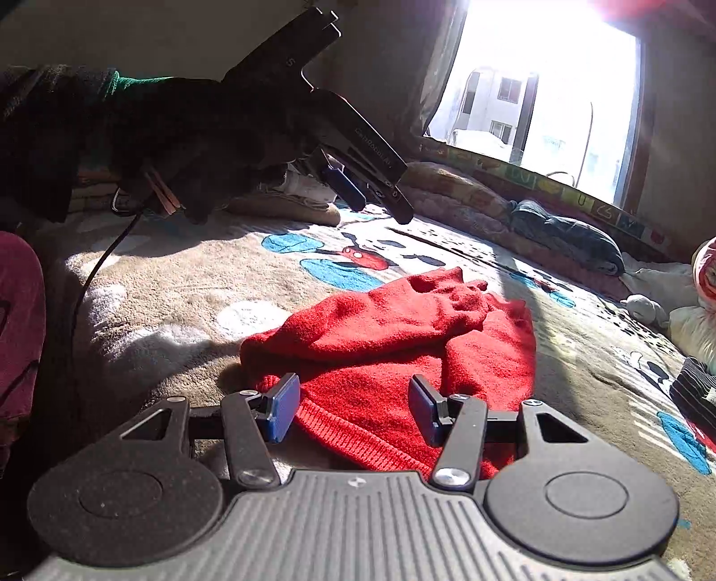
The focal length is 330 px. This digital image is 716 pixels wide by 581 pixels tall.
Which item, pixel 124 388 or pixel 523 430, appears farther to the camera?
pixel 124 388

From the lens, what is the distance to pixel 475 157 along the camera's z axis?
5.428 feet

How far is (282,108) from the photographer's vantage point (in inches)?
7.40

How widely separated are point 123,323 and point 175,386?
8.4 centimetres

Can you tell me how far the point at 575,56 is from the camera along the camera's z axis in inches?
48.36

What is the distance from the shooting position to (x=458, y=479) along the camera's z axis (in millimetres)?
56

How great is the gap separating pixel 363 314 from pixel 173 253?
0.226m

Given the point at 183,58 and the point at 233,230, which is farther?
the point at 183,58

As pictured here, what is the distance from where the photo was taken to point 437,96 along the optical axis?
5.437 ft

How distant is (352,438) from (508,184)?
1.793m

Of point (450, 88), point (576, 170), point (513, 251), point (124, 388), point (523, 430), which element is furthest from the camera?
point (450, 88)

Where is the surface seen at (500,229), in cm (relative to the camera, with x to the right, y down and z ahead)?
(61.6, -30.1, 127.6)

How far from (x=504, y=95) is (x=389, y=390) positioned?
2.072 metres

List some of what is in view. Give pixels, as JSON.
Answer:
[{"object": "cable", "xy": [90, 278]}]

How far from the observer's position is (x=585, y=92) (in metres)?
1.280

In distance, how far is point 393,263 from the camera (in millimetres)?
518

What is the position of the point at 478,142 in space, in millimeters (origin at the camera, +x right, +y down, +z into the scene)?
(742, -944, 1727)

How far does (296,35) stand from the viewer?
0.167 m
